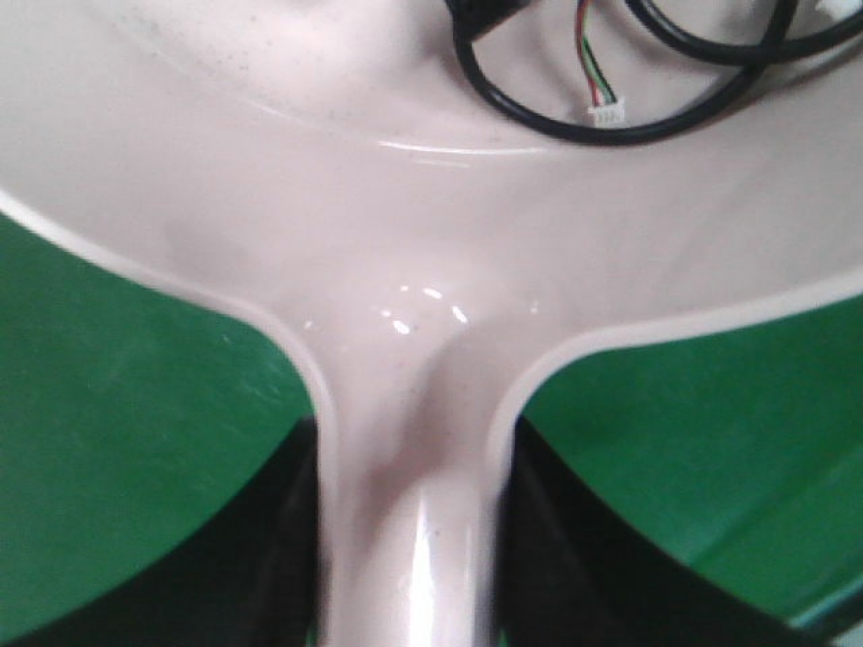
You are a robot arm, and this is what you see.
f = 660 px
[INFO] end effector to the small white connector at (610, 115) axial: 0.048 metres
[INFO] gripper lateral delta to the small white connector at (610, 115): Right 0.043 metres
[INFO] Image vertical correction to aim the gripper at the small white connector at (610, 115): Up
